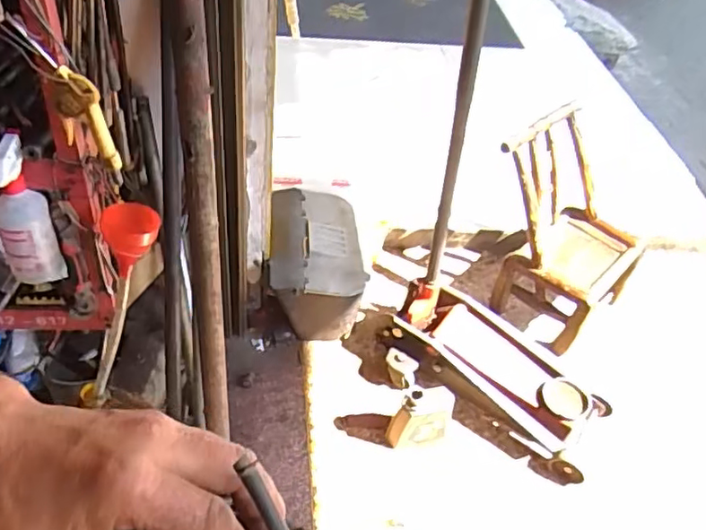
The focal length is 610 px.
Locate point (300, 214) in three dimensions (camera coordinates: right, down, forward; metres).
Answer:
(-0.133, -0.127, 1.529)

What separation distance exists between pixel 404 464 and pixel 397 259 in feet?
1.945

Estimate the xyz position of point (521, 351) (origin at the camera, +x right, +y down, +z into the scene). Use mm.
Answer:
(390, 203, 1440)

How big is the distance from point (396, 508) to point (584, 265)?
0.738 metres

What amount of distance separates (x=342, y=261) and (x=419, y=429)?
0.424 metres

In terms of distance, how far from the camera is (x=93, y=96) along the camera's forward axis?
0.660 meters

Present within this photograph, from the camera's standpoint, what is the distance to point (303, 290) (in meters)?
1.370

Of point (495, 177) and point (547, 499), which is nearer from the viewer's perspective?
point (547, 499)

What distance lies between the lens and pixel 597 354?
158.5 cm

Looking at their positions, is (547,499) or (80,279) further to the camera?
(547,499)

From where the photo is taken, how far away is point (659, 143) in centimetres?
227.6

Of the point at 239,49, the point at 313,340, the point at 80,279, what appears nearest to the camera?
the point at 80,279

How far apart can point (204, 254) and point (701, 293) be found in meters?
1.434

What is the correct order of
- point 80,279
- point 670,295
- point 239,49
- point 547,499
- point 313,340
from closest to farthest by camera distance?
point 80,279 → point 239,49 → point 547,499 → point 313,340 → point 670,295

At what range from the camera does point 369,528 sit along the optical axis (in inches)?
48.36

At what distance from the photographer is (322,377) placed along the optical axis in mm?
1467

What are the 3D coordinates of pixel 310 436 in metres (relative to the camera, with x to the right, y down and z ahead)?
(-0.096, 0.382, 1.349)

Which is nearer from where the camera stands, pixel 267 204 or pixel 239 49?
pixel 239 49

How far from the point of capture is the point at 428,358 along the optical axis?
1423mm

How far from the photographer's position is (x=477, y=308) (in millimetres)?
1477

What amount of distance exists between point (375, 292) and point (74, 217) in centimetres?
92.3

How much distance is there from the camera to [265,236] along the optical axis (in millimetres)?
1392

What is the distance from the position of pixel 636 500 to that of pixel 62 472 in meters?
1.376
